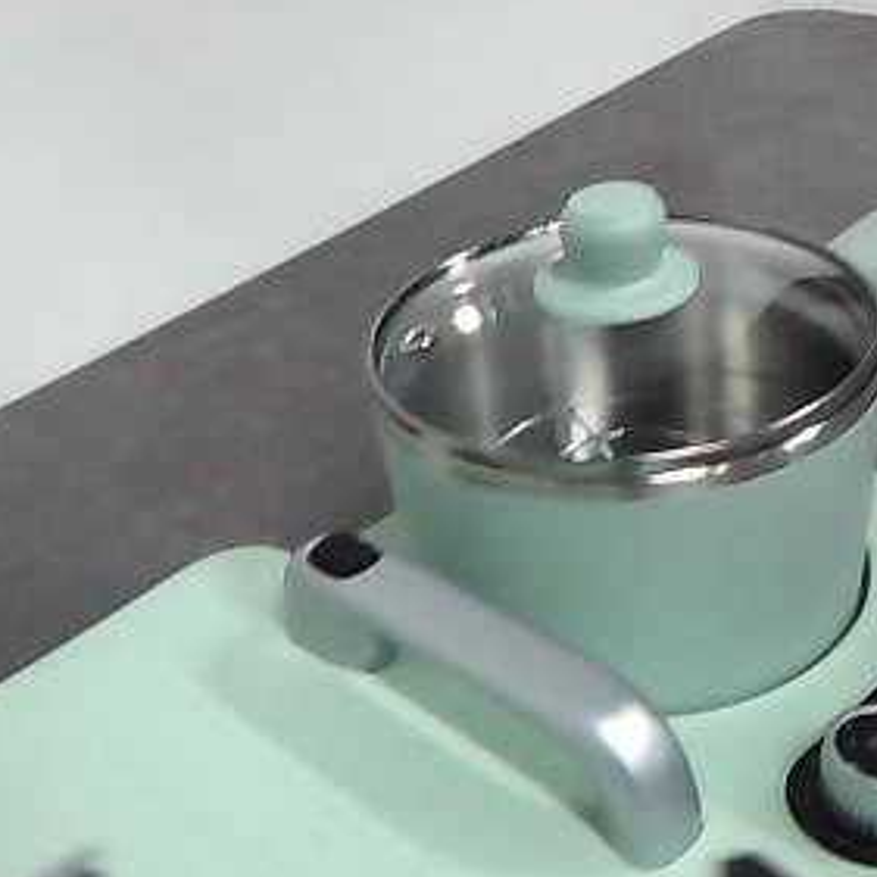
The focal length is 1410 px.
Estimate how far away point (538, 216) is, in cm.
85.6
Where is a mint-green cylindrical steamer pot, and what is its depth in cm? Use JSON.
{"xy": [628, 397], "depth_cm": 44.5}
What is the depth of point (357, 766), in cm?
38.4
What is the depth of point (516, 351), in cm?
47.4
